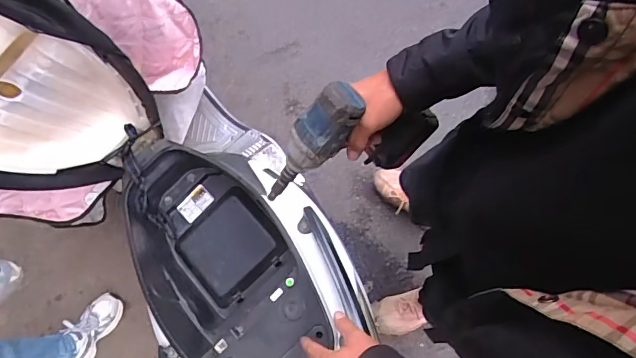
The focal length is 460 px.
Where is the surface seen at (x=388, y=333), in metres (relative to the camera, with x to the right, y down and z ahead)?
(0.216, 0.478, 1.409)

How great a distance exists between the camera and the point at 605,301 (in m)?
0.266

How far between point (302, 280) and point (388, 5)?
1.347 meters

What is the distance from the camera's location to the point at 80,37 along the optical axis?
0.757 meters

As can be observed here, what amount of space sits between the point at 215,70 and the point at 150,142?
2.355 feet

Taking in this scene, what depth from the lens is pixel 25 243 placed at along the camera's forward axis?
155.8 cm

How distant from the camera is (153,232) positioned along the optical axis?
107.9 centimetres

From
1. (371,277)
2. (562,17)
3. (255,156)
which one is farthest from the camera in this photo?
(371,277)

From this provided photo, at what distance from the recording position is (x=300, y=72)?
1.760 meters

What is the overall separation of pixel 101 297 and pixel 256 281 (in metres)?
0.718

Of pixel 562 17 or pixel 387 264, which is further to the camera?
pixel 387 264

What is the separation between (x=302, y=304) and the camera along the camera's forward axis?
30.68 inches

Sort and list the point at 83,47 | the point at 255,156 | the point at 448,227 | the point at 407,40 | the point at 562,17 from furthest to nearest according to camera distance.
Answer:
the point at 407,40
the point at 255,156
the point at 83,47
the point at 448,227
the point at 562,17

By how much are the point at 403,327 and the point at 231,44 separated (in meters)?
1.194

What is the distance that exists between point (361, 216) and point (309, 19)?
2.577 ft

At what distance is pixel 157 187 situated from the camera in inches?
42.30

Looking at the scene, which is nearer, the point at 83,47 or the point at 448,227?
the point at 448,227

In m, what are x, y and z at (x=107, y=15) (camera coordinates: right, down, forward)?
(-0.420, -0.326, 0.908)

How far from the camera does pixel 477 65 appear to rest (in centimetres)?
51.9

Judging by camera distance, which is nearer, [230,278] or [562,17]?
[562,17]

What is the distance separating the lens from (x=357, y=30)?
68.76 inches

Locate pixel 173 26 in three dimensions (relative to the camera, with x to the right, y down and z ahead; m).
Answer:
(-0.319, -0.337, 1.010)

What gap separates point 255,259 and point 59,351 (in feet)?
2.380
